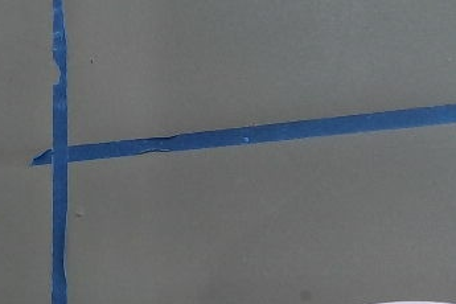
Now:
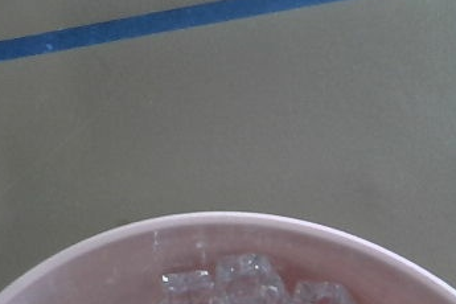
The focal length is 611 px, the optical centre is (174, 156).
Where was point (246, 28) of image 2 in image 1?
[420, 135]
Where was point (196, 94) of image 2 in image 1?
[373, 188]
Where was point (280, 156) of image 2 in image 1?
[449, 248]
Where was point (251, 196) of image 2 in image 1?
[421, 280]
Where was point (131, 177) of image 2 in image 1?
[314, 255]
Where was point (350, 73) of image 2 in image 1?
out of view
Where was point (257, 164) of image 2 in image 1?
[427, 253]
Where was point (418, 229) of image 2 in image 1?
out of view
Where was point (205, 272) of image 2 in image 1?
out of view
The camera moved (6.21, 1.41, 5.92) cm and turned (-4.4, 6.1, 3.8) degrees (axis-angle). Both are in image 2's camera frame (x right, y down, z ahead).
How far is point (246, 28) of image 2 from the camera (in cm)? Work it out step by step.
Same point in image 1: (420, 135)
Lens distortion: small
Corrected for the turn = (420, 135) rotated by (4.4, -6.1, -3.8) degrees = (345, 76)
Disparity in x = 345 − 246 = 99 px
Pixels from centre = 345 − 174 = 171 px
Depth = (focal length × move right − pixels from centre × move ahead) / disparity = (611 × 6.21 − 171 × 5.92) / 99 = (3794.31 − 1012.32) / 99 = 2781.99 / 99 = 28.1 cm
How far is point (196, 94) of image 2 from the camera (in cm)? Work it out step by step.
Same point in image 1: (373, 188)
Lens distortion: small
Corrected for the turn = (373, 188) rotated by (4.4, -6.1, -3.8) degrees = (303, 130)
Disparity in x = 303 − 196 = 107 px
Pixels from centre = 303 − 174 = 129 px
Depth = (focal length × move right − pixels from centre × move ahead) / disparity = (611 × 6.21 − 129 × 5.92) / 107 = (3794.31 − 763.68) / 107 = 3030.63 / 107 = 28.3 cm
